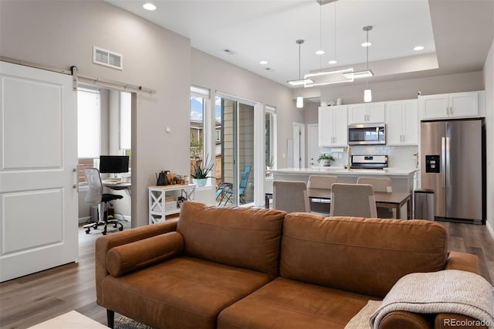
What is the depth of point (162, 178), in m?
4.684
